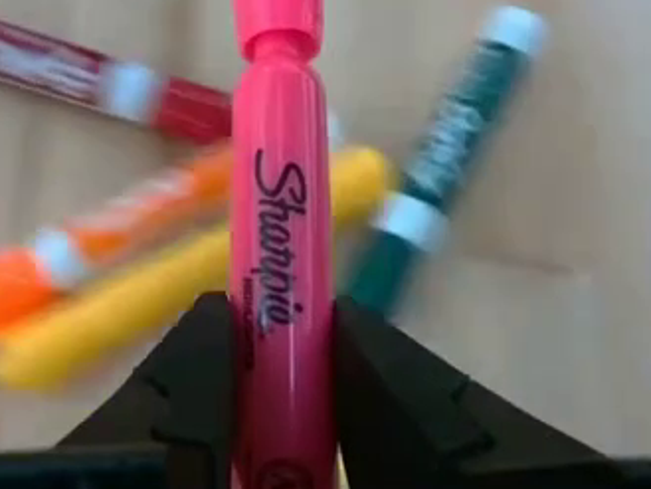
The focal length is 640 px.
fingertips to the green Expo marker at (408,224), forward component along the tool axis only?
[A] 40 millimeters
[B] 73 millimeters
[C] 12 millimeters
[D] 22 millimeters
B
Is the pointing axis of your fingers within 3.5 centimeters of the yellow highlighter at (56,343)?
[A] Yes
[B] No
B
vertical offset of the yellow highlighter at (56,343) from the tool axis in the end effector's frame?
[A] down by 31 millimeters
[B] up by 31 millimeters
A
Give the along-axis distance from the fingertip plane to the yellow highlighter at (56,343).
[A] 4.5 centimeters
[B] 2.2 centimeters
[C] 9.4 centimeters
A
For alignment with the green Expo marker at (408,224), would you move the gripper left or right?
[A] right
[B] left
A
